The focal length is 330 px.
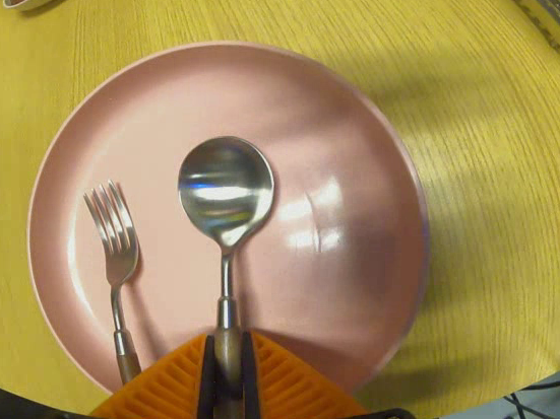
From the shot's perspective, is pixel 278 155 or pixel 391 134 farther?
pixel 278 155

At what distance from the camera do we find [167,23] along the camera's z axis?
16.7 cm

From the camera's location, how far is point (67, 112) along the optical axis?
177 mm

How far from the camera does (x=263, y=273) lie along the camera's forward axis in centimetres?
14.1

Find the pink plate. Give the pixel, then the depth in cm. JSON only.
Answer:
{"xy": [345, 134], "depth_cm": 13.0}

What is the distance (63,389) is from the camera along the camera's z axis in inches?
6.61

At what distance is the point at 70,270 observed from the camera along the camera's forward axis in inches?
6.29

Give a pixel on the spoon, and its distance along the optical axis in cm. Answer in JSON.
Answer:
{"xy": [225, 191], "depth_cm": 13.8}

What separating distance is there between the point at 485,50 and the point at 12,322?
1.228 ft

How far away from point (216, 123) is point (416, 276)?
11.4 cm

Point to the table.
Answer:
(538, 186)

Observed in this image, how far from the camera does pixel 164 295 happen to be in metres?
0.150

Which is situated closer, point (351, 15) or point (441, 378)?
point (441, 378)

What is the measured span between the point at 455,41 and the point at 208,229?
0.165 metres

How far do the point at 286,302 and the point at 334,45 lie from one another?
141mm

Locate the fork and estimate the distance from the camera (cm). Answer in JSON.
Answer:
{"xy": [116, 257], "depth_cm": 15.1}

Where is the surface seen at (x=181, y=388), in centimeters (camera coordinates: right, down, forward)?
(-3.1, 7.0, 9.5)

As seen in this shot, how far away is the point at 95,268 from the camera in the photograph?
0.159 metres

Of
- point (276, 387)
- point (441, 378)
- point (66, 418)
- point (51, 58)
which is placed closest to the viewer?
point (66, 418)

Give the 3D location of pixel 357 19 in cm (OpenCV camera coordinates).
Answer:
(4.5, -11.2, 14.4)

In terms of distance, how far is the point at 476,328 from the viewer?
122 mm
